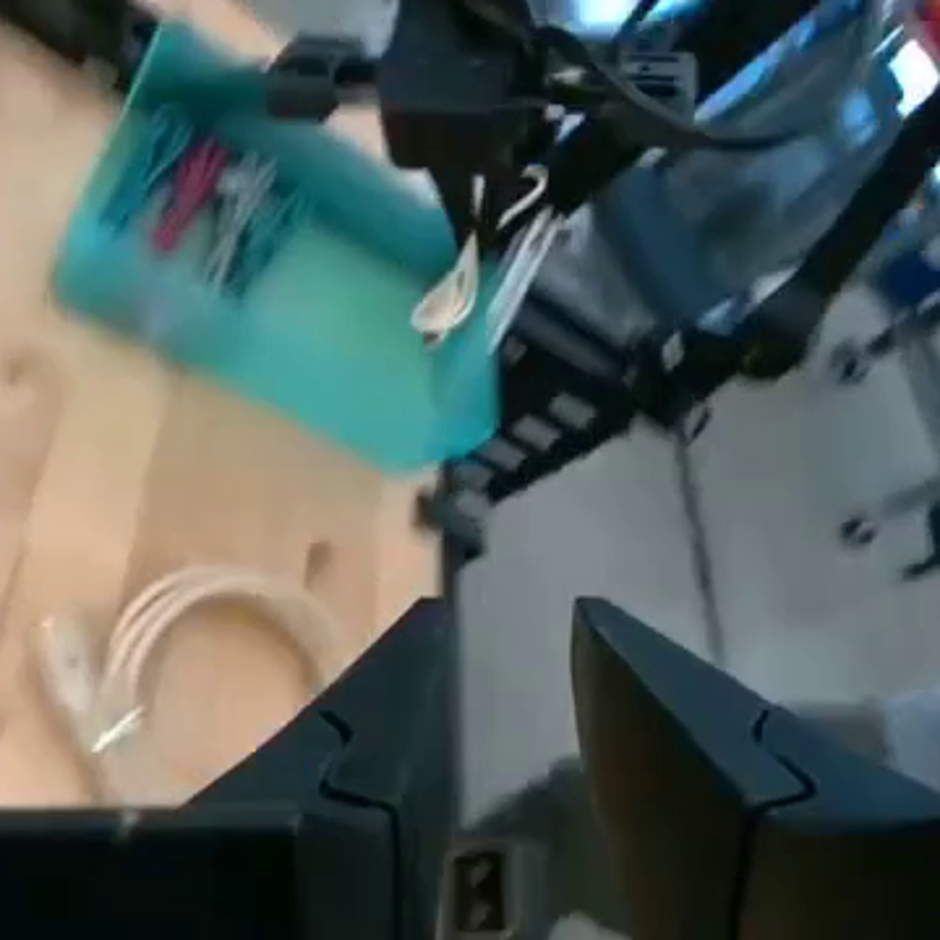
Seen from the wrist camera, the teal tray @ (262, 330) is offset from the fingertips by 9.7 cm to the left.
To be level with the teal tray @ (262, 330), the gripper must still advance 33.6 cm.
